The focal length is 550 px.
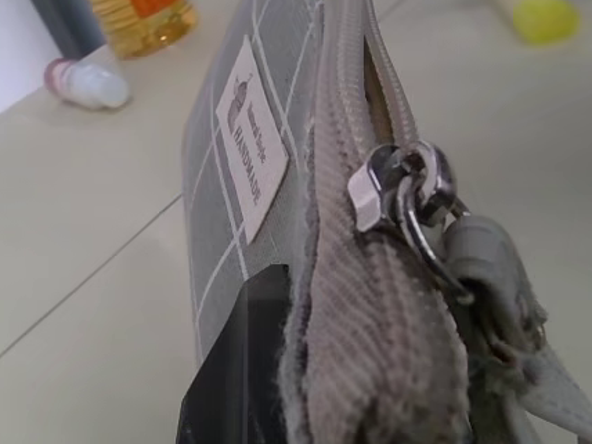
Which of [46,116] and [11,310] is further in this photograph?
[46,116]

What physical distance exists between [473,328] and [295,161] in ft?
0.179

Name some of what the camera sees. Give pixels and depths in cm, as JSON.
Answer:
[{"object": "woven grid pouch", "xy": [262, 151], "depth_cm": 12.8}]

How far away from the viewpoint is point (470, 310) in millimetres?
68

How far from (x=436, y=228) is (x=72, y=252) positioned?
0.875ft

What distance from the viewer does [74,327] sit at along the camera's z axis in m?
0.240

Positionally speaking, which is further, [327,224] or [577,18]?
[577,18]

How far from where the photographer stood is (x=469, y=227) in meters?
0.069

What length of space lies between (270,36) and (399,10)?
0.300 metres

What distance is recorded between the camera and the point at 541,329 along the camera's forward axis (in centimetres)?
7.1

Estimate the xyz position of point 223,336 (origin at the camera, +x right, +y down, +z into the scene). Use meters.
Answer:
(-0.010, 0.015, 0.073)

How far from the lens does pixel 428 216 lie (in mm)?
67

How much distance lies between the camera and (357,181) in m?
0.070

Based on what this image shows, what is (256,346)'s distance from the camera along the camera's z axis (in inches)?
2.62

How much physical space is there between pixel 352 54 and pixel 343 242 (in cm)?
4.2

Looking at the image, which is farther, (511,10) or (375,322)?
(511,10)

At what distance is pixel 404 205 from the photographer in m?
0.066

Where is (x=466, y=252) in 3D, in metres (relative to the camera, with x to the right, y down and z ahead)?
(0.020, 0.004, 0.067)
